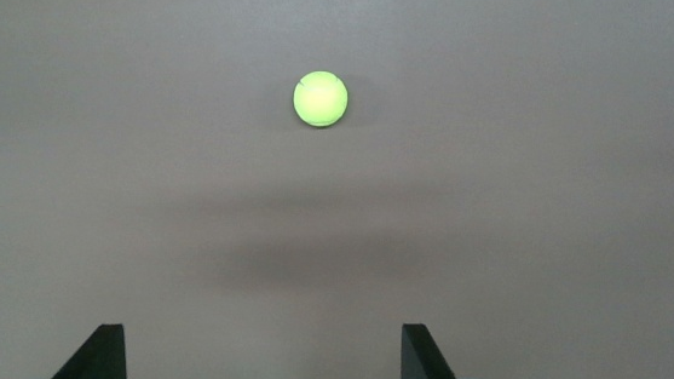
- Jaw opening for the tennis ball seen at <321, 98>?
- 6.6 centimetres.
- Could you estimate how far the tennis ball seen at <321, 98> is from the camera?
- 55.8 centimetres.
